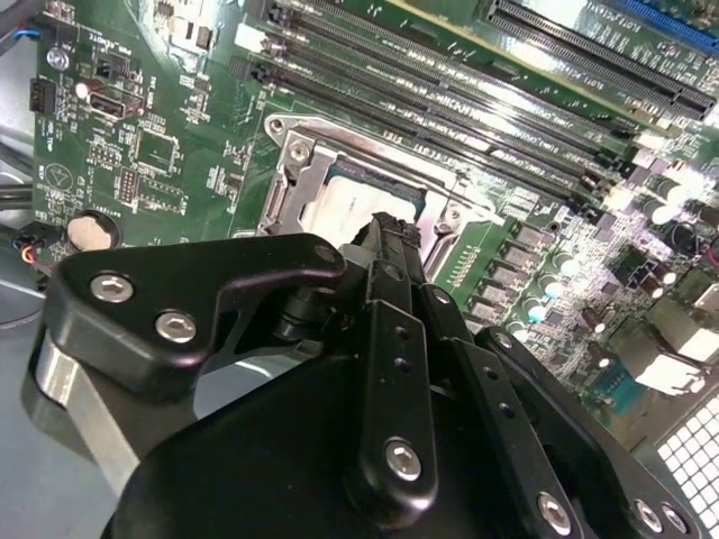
Q1. depth of the surface at column 29, row 190
A1. 212 millimetres

Q2. What's the range from the camera to the surface at column 685, row 192?
A2. 176 millimetres

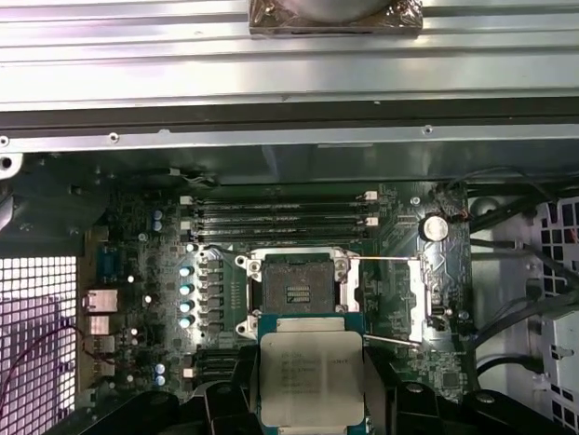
Q3. depth of the surface at column 238, row 303
A3. 303 millimetres

Q4. What's the range from the camera to the surface at column 429, row 124?
A4. 161 millimetres

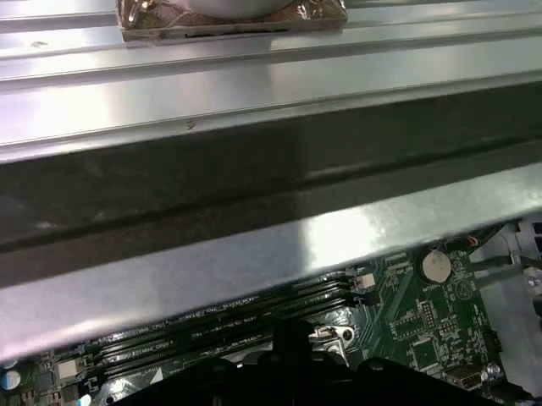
Q5. depth of the surface at column 442, row 84
A5. 267 millimetres

Q6. What's the range from the camera to the surface at column 85, row 135?
A6. 204 millimetres

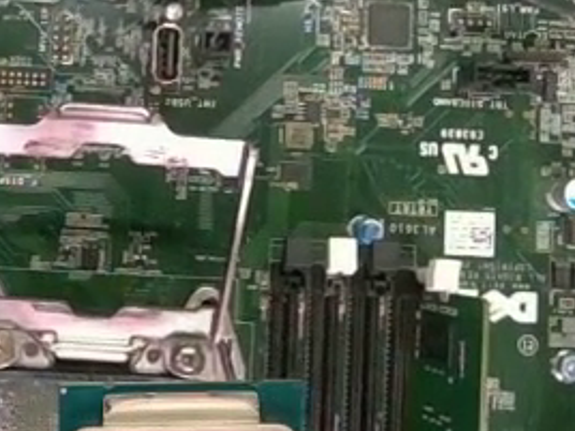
Q7. depth of the surface at column 322, row 348
A7. 218 millimetres

Q8. What's the range from the camera to the surface at column 335, row 421?
A8. 219 millimetres

